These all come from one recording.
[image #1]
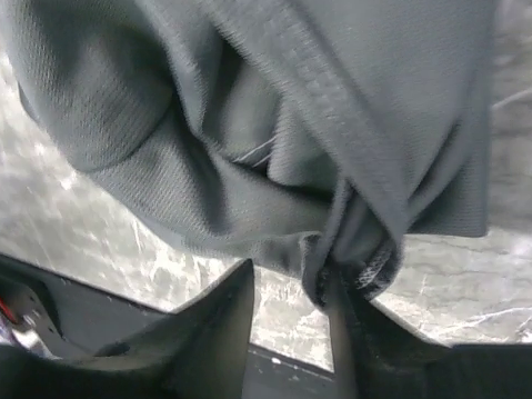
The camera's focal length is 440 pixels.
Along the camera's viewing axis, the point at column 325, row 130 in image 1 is 9 cm out.
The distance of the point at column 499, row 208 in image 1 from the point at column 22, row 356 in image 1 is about 15 cm.
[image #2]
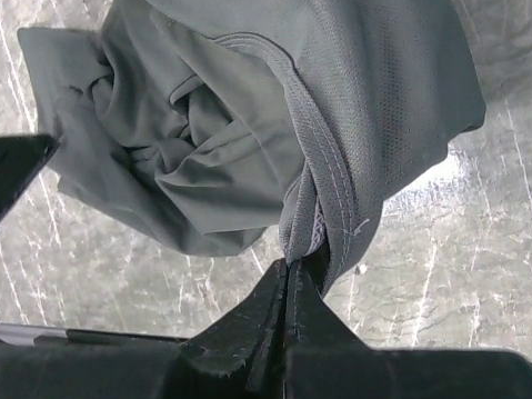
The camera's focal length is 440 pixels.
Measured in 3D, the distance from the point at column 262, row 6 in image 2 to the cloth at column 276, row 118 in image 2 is 9 cm.
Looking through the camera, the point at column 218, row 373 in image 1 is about 8 cm away.
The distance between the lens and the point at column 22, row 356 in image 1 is 3 cm.
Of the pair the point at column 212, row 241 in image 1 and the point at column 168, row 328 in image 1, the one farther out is the point at column 212, row 241 in image 1.
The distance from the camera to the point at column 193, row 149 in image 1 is 13 cm.
